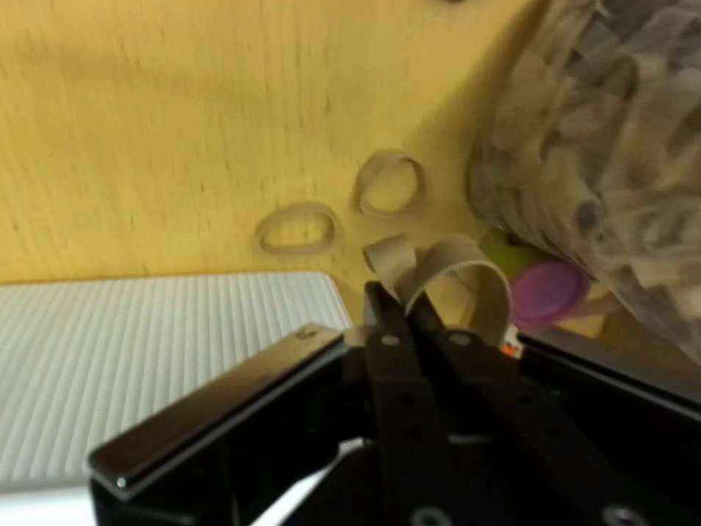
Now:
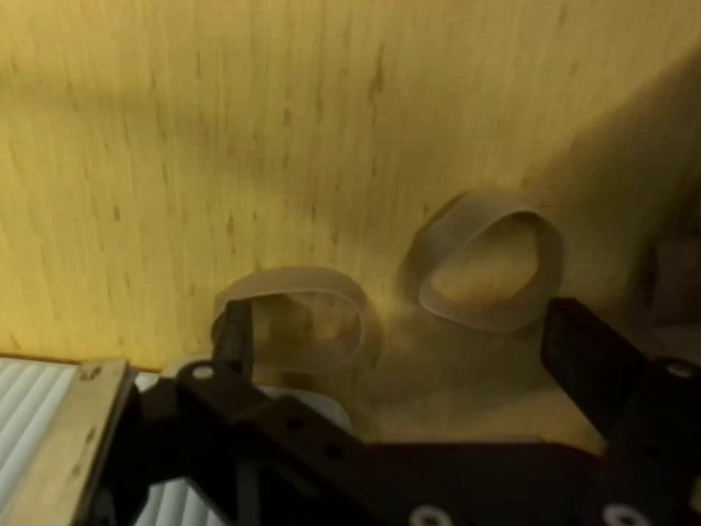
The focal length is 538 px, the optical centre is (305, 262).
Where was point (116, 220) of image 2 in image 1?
[202, 190]
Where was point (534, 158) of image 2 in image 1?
[405, 131]
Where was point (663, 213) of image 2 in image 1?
[470, 150]
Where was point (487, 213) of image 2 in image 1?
[387, 161]
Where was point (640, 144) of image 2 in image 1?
[452, 119]
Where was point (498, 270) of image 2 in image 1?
[398, 189]
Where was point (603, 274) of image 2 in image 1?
[449, 184]
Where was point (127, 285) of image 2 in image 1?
[208, 225]
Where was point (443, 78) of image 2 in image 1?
[357, 100]
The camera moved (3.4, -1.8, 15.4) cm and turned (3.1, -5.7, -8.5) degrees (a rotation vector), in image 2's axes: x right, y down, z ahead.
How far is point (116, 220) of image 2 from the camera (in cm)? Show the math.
In image 1: (202, 190)
Lens distortion: small
Corrected for the turn = (202, 190) rotated by (-3.1, 5.7, 8.5) degrees = (266, 210)
Parallax in x = 266 - 116 = 150 px
Pixels from centre = 266 - 305 = -39 px
Depth = (focal length × move right - pixels from centre × move ahead) / parallax = (538 × 3.4 - (-39) × 15.4) / 150 = (1829.2 - (-600.6)) / 150 = 2429.8 / 150 = 16.2 cm
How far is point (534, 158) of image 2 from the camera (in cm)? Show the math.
In image 1: (405, 131)
Lens distortion: small
Corrected for the turn = (405, 131) rotated by (-3.1, 5.7, 8.5) degrees = (477, 179)
Parallax in x = 477 - 534 = -57 px
Pixels from centre = 477 - 305 = 172 px
Depth = (focal length × move right - pixels from centre × move ahead) / parallax = (538 × 3.4 - 172 × 15.4) / (-57) = (1829.2 - 2648.8) / (-57) = -819.6 / (-57) = 14.4 cm
